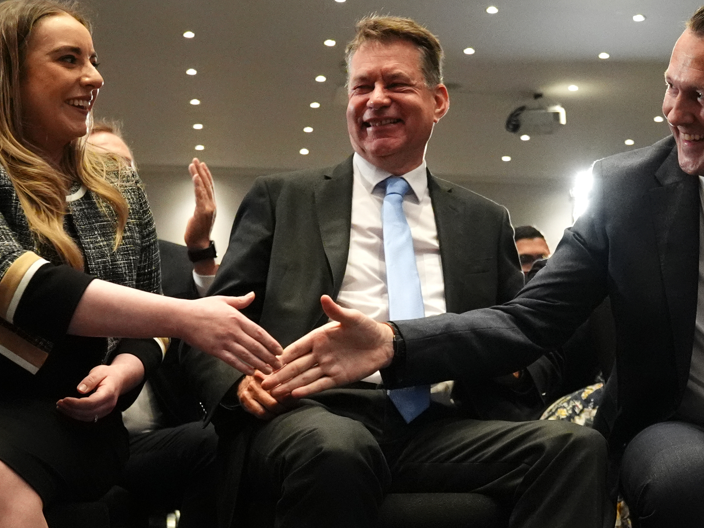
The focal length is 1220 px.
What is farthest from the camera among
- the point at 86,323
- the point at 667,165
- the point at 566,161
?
the point at 566,161

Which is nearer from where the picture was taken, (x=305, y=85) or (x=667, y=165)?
(x=667, y=165)

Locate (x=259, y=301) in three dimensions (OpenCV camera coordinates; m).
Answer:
(-0.16, 0.07, 2.16)

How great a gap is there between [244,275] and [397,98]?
42cm

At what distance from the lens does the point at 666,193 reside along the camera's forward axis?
6.63 ft

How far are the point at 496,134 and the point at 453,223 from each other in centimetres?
1053

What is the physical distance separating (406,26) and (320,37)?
748cm

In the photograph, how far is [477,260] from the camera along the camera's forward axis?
2183 mm

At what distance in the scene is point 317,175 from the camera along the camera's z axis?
2245 millimetres

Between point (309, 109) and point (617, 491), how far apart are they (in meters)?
9.59

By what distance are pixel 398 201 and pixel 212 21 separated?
24.2 ft

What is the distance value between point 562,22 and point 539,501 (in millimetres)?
7952

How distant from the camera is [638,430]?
201 centimetres

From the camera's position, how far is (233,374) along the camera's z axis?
190 cm

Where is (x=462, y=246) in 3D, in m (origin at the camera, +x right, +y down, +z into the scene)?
(0.20, -0.03, 2.18)

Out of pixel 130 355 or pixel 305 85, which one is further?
pixel 305 85

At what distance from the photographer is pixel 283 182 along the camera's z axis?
2.21 meters

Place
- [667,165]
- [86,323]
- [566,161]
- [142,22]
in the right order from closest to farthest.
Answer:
[86,323]
[667,165]
[142,22]
[566,161]

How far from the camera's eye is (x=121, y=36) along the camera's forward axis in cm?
969

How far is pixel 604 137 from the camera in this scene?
12792 mm

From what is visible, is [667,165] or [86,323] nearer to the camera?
[86,323]

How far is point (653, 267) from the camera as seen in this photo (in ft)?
6.50

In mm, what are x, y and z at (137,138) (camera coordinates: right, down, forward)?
(-2185, -1257, 13074)
